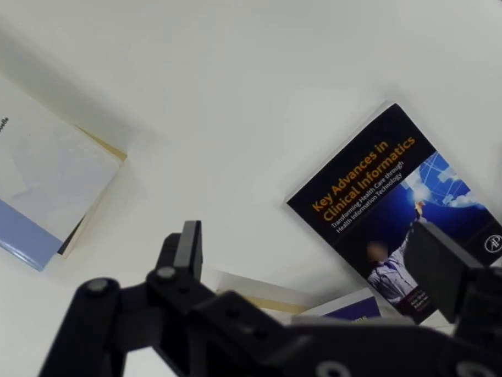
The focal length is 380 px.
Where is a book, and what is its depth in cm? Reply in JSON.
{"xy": [386, 184], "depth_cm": 40.9}
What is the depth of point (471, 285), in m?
0.108
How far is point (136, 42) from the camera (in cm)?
37.6
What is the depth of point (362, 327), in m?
0.088
